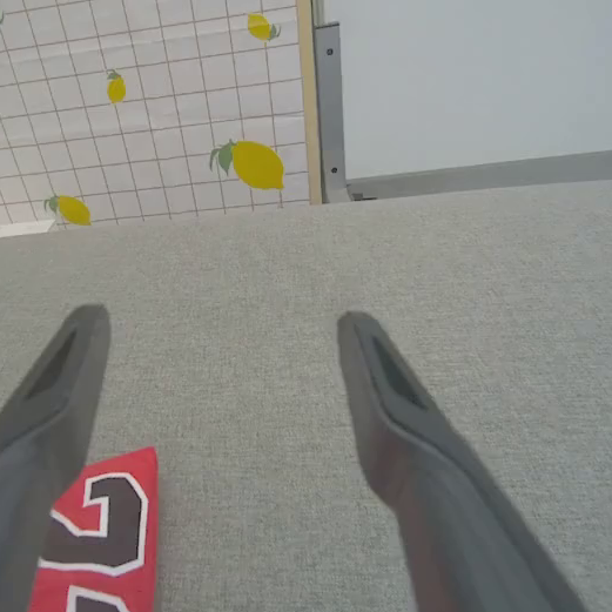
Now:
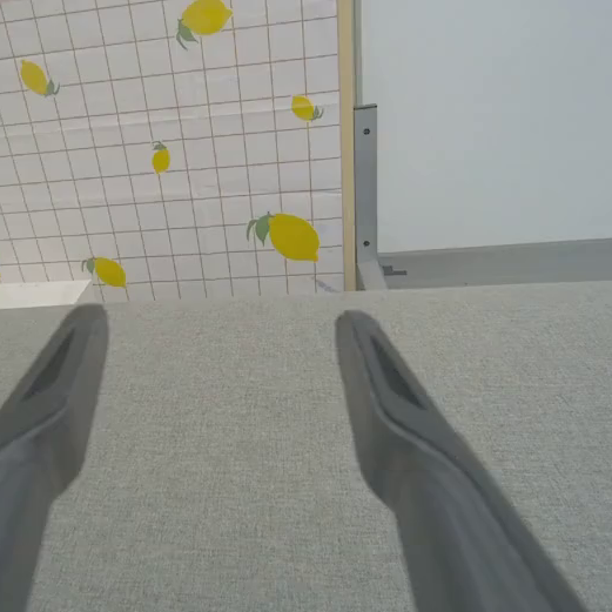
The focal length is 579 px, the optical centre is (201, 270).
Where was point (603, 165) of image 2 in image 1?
[570, 77]
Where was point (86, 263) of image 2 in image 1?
[48, 202]
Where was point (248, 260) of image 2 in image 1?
[213, 191]
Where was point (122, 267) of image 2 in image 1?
[86, 204]
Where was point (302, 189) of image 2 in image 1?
[264, 114]
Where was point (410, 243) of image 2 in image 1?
[379, 168]
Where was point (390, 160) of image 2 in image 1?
[355, 81]
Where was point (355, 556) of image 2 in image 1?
[272, 447]
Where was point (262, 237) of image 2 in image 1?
[225, 167]
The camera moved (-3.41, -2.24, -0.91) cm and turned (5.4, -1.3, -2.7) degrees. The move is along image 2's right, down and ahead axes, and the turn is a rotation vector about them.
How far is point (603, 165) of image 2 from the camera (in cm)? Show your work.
Same point in image 1: (570, 77)
Lens distortion: small
Corrected for the turn = (570, 77) rotated by (-5.4, 1.3, 2.7) degrees = (587, 151)
Parallax in x = 587 - 603 = -16 px
Pixels from centre = 587 - 201 = 386 px
Depth = (focal length * move right - pixels from centre * move ahead) / parallax = (579 * (-3.41) - 386 * (-0.91)) / (-16) = (-1974.39 - (-351.26)) / (-16) = -1623.13 / (-16) = 101.4 cm
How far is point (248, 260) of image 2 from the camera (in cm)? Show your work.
Same point in image 1: (213, 191)
Lens distortion: small
Corrected for the turn = (213, 191) rotated by (-5.4, 1.3, 2.7) degrees = (228, 247)
Parallax in x = 228 - 248 = -20 px
Pixels from centre = 228 - 201 = 27 px
Depth = (focal length * move right - pixels from centre * move ahead) / parallax = (579 * (-3.41) - 27 * (-0.91)) / (-20) = (-1974.39 - (-24.57)) / (-20) = -1949.82 / (-20) = 97.5 cm
